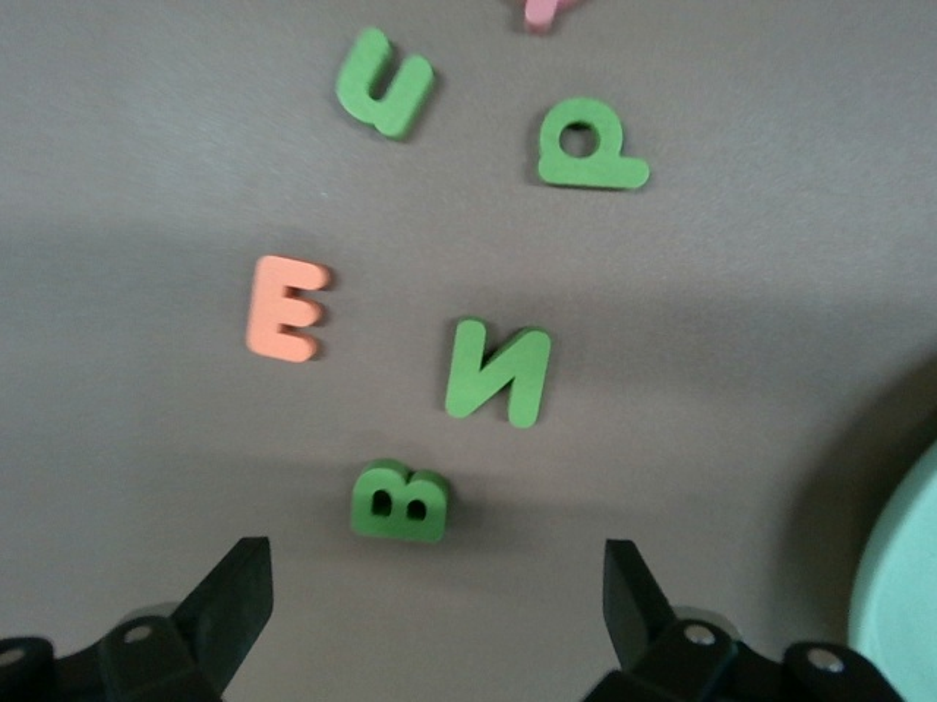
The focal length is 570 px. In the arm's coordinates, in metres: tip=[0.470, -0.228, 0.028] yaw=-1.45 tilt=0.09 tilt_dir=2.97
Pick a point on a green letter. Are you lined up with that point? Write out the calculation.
Green letter: pixel (519, 364)
Where the gripper would land: (444, 529)
Gap right in the image ≈ 0.025 m
Gap up in the image ≈ 0.055 m
Image right, in the arm's axes = (cos(yaw), sin(yaw)) = (cos(-1.45), sin(-1.45)) = (0.121, -0.993)
Image up, in the arm's axes = (-sin(yaw), cos(yaw)) = (0.993, 0.121)
Move = gap right × image right + gap up × image up = 0.025 × (0.121, -0.993) + 0.055 × (0.993, 0.121) = (0.058, -0.018) m
New position = tip + move = (0.470, -0.228) + (0.058, -0.018) = (0.528, -0.246) m
Distance to move = √(0.058² + (-0.018)²) = 0.061 m
Lined up (within 0.02 m)? 0.061 ≥ 0.02, so no
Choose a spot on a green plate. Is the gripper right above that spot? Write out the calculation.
Green plate: pixel (893, 613)
Where the gripper would land: (444, 529)
Gap right in the image ≈ 0.152 m
Gap up in the image ≈ -0.033 m
Image right, in the arm's axes = (cos(yaw), sin(yaw)) = (cos(-1.45), sin(-1.45)) = (0.121, -0.993)
Image up, in the arm's axes = (-sin(yaw), cos(yaw)) = (0.993, 0.121)
Move = gap right × image right + gap up × image up = 0.152 × (0.121, -0.993) + (-0.033) × (0.993, 0.121) = (-0.014, -0.155) m
New position = tip + move = (0.470, -0.228) + (-0.014, -0.155) = (0.456, -0.383) m
Distance to move = √((-0.014)² + (-0.155)²) = 0.156 m
Lined up (within 0.02 m)? 0.156 ≥ 0.02, so no
